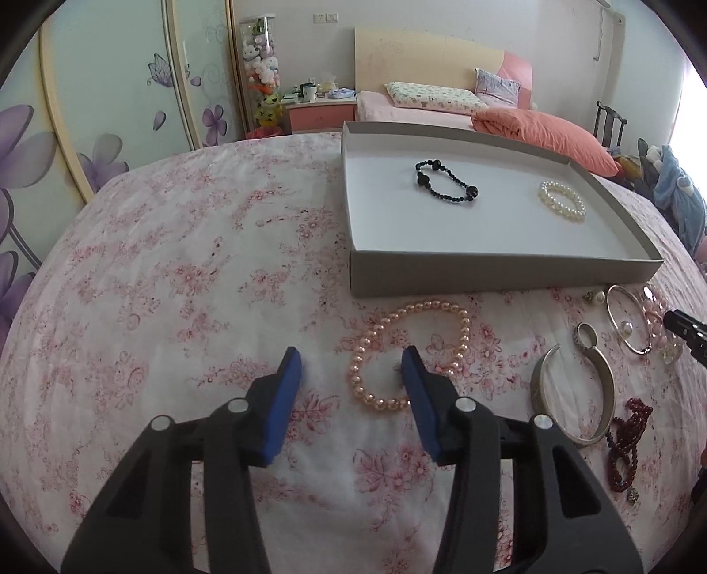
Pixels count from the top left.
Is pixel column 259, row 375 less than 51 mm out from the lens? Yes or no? no
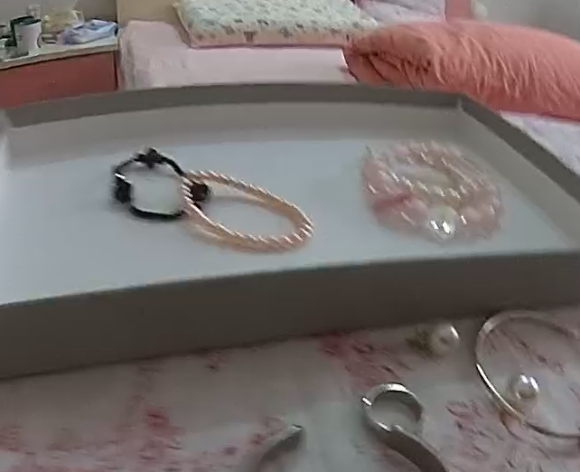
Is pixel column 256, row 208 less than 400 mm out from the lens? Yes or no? yes
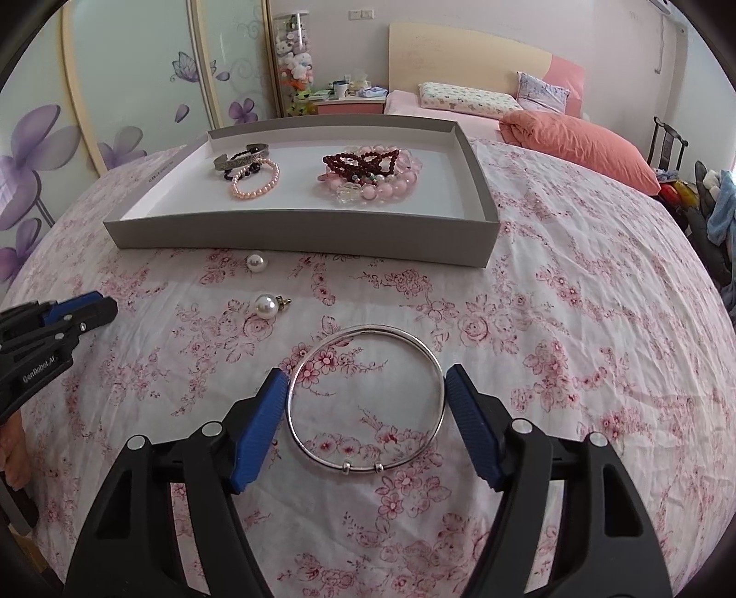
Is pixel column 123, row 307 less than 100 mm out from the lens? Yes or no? no
